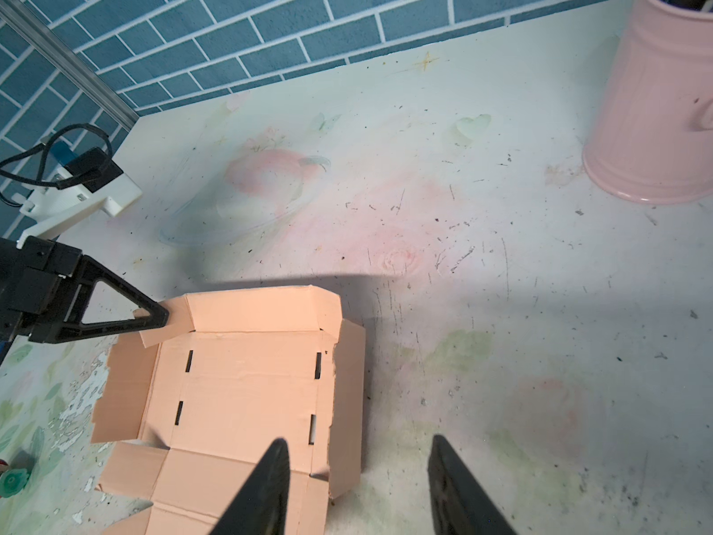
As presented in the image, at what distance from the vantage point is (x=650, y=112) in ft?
0.601

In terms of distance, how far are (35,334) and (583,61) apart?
1.712 ft

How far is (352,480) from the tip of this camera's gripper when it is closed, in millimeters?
132

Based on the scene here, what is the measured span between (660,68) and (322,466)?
303 millimetres

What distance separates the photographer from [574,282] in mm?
219

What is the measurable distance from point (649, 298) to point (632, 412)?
0.234ft

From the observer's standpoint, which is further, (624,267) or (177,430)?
(177,430)

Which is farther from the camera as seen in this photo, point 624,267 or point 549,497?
point 624,267

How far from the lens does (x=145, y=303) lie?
272 mm

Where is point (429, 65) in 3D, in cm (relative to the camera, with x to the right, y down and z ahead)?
(9.3, -24.0, 39.5)

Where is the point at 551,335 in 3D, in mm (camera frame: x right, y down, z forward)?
(135, 44, 209)

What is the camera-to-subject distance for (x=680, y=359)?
0.179 m

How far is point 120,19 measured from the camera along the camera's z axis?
52.3 centimetres

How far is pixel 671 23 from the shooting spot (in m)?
0.153

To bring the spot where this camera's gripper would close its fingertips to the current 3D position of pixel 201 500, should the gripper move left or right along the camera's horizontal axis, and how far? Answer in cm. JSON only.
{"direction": "left", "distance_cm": 12.1}

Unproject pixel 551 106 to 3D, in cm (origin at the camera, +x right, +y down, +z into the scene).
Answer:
(18.7, -14.3, 29.6)

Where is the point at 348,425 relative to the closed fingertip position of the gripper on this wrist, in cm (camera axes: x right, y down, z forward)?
(-0.4, 4.3, 10.3)

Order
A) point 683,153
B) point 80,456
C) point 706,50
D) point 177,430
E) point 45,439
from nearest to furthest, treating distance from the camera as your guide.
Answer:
1. point 706,50
2. point 683,153
3. point 177,430
4. point 80,456
5. point 45,439

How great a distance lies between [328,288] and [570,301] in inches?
7.66

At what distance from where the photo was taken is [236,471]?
0.778ft

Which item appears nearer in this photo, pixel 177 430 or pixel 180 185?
pixel 177 430

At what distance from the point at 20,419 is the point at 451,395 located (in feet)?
1.743

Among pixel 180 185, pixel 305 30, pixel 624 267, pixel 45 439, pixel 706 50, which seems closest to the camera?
pixel 706 50

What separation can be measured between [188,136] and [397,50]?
39.3 centimetres

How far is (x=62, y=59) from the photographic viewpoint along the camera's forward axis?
1.993 ft

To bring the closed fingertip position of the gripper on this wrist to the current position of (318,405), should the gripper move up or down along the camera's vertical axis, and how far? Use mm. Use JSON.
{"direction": "down", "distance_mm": 49}

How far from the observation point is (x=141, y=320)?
26.9 cm
